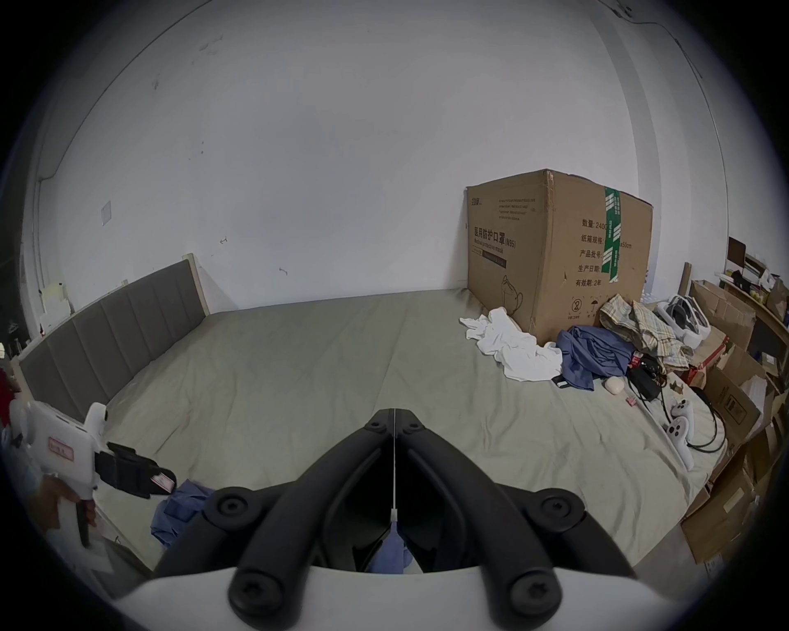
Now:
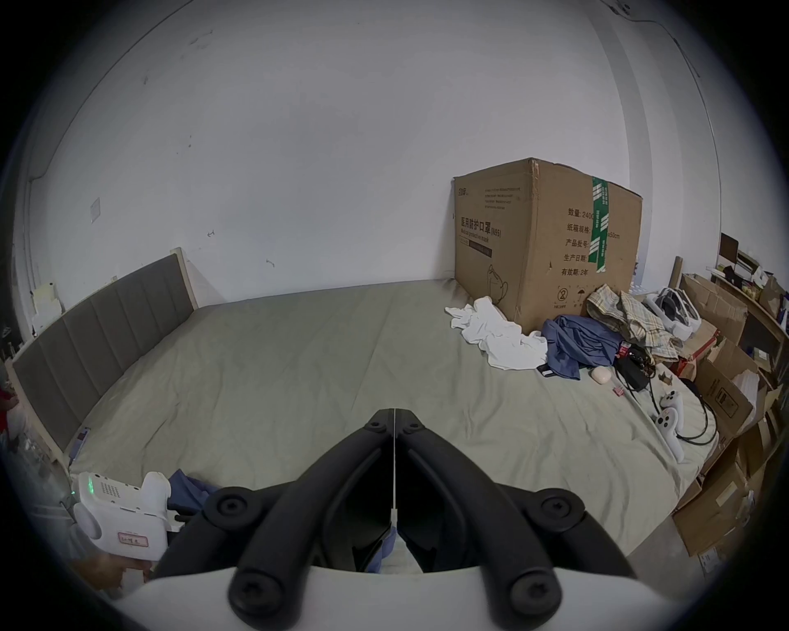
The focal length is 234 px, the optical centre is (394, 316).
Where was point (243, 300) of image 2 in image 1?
[256, 308]
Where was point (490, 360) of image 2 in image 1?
[506, 371]
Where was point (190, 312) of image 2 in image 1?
[201, 318]
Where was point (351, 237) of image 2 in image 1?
[364, 247]
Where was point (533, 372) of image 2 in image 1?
[548, 383]
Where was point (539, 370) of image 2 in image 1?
[554, 381]
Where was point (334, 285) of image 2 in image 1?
[347, 294]
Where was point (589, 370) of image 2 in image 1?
[603, 380]
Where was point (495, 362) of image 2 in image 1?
[511, 373]
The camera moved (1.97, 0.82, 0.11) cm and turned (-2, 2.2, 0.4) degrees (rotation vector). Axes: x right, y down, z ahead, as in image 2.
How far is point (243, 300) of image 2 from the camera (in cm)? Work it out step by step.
Same point in image 1: (256, 308)
Lens distortion: too large to triangulate
Estimated depth ≈ 109.8 cm
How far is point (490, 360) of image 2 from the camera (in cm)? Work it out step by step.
Same point in image 1: (506, 371)
Lens distortion: too large to triangulate
Estimated depth ≈ 53.1 cm
